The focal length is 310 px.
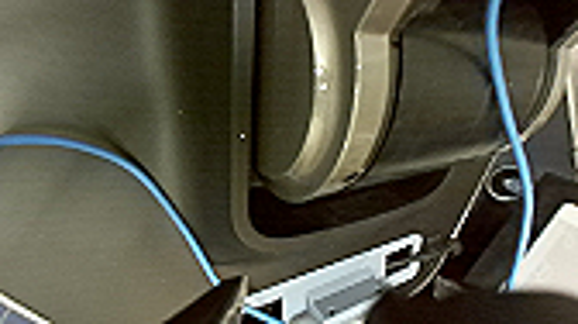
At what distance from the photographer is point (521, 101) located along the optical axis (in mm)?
171

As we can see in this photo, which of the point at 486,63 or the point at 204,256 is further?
the point at 204,256

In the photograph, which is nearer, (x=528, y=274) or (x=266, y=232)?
(x=266, y=232)

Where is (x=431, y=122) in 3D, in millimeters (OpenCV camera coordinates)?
(67, -22, 140)

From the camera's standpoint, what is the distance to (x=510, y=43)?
154mm

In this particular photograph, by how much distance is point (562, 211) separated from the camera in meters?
0.909

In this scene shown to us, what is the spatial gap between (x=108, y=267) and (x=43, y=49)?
4.66 inches

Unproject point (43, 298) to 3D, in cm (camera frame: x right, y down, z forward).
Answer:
(-13.0, 6.9, 16.6)

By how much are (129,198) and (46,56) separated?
7.9 centimetres

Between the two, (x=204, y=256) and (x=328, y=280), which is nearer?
(x=204, y=256)

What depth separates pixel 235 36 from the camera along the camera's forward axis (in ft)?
0.472

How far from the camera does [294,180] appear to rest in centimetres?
15.2

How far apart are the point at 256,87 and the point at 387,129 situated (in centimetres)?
7.2

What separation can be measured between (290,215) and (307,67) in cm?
13.2

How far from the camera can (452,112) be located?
144 mm

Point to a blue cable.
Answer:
(135, 170)

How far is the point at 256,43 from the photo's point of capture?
154mm

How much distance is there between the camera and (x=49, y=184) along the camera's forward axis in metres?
0.154
